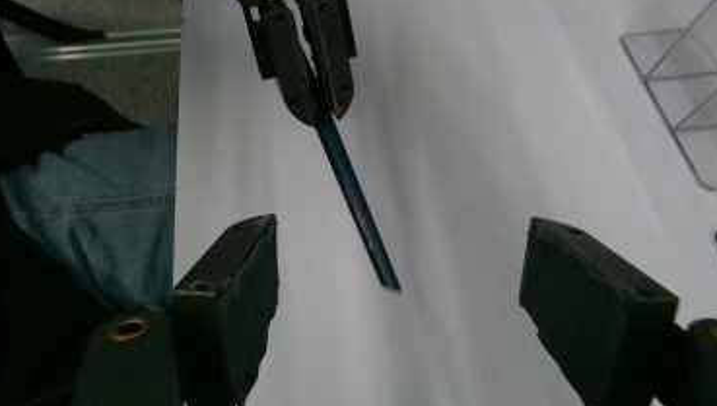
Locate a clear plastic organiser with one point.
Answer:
[716,103]

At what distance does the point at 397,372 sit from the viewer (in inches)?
7.81

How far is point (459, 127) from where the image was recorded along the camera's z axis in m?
0.263

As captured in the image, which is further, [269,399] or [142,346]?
[269,399]

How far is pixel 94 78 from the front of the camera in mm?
1058

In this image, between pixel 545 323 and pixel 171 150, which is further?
pixel 171 150

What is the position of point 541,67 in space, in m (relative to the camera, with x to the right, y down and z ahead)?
(0.123, -0.092, 0.285)

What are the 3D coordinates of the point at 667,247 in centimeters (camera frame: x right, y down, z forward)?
(16.8, 2.4, 22.8)

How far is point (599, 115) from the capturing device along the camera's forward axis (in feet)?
0.877

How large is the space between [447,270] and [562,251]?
13.9cm

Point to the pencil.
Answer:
(356, 197)

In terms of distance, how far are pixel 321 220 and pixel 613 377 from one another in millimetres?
176

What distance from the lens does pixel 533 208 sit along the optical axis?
0.237 meters

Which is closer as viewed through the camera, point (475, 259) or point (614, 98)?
point (475, 259)

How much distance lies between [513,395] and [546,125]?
0.161m

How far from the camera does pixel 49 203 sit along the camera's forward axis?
0.310m

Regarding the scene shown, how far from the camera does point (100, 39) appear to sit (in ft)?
3.642

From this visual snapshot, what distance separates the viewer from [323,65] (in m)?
0.141

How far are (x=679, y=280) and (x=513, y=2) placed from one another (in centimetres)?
21.8
